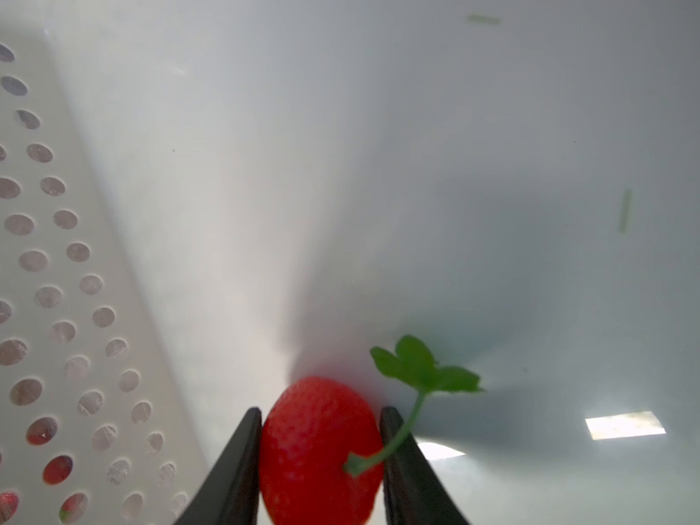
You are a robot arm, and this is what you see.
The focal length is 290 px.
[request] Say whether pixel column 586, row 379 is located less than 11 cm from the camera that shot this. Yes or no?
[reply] Yes
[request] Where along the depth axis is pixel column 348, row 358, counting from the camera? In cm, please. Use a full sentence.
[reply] Measured from the camera, pixel column 348, row 358 is 10.4 cm away.
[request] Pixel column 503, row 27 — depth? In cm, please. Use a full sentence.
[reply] The distance between the lens and pixel column 503, row 27 is 6.9 cm.
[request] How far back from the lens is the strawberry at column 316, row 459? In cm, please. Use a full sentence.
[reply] The strawberry at column 316, row 459 is at a depth of 7.0 cm.
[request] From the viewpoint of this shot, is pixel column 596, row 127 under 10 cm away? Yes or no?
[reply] Yes
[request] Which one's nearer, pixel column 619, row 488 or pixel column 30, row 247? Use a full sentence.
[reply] Of pixel column 619, row 488 and pixel column 30, row 247, the one in front from the camera's view is pixel column 619, row 488.
